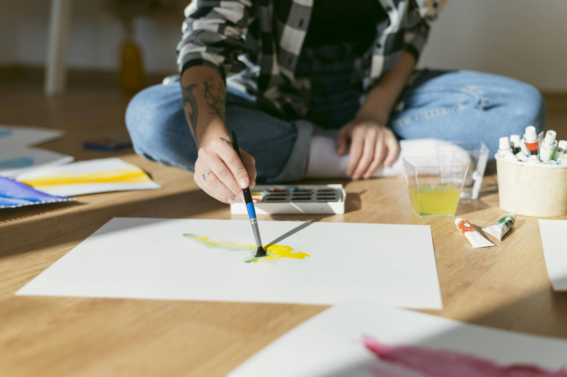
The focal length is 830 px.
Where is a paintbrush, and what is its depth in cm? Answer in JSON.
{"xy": [249, 204], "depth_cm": 101.7}
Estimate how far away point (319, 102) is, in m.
1.42
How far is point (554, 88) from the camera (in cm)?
206.6
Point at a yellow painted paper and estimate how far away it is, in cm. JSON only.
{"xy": [92, 178], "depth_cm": 133.1}
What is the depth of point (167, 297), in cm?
92.8
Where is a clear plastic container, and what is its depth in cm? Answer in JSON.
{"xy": [434, 184], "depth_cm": 112.9}
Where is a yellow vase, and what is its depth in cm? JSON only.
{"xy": [131, 68], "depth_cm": 263.1}
